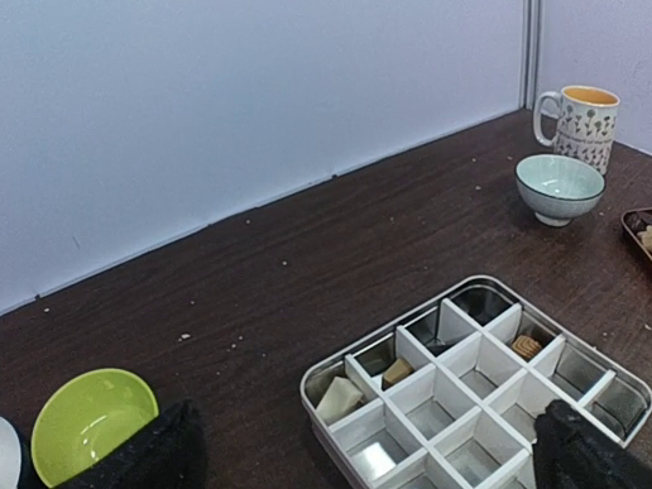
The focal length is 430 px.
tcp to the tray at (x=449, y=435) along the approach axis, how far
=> 9cm
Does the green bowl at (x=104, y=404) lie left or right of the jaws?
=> left
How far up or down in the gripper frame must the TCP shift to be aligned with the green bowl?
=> down by 17cm
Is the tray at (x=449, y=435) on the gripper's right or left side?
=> right
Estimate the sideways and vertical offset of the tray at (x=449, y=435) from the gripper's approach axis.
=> right by 5cm / down by 14cm
